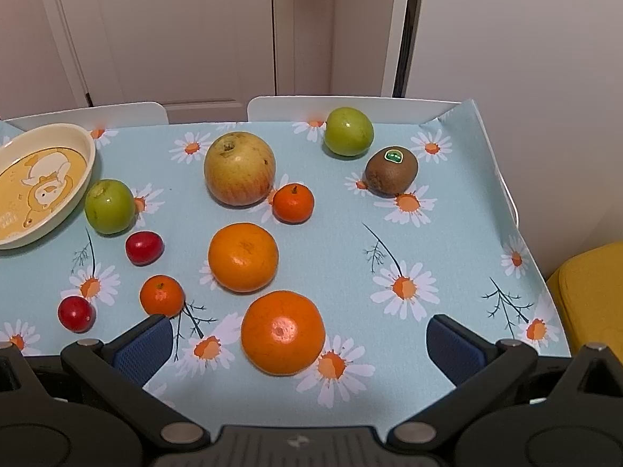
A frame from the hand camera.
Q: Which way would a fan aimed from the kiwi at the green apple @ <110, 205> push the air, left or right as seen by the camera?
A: left
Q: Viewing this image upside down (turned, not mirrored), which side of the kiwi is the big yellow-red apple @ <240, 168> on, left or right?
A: right
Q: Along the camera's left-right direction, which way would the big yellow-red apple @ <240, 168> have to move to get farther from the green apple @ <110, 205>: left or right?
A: right
